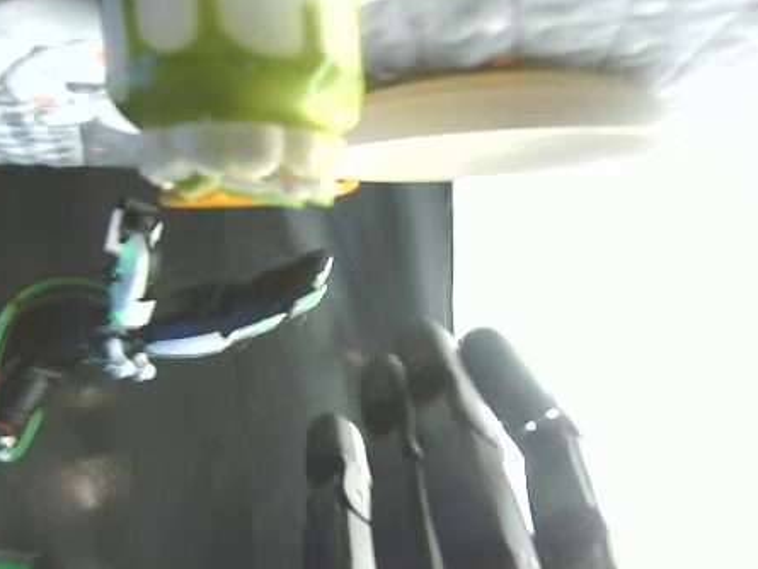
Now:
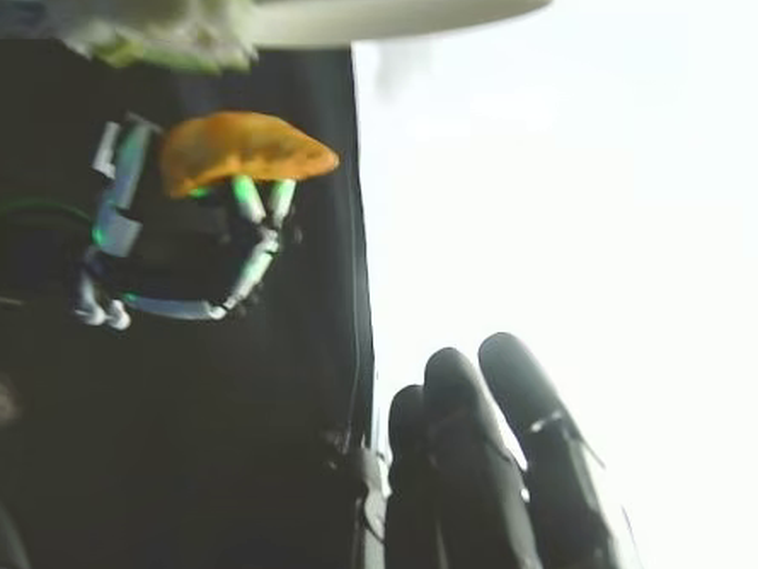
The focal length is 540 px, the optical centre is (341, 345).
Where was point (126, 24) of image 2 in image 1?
[205, 161]
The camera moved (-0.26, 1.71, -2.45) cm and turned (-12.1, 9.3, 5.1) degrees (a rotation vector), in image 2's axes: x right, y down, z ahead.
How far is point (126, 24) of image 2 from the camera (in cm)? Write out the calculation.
Match in image 1: (205, 161)
Lens distortion: too large to triangulate
Depth: about 13.7 cm
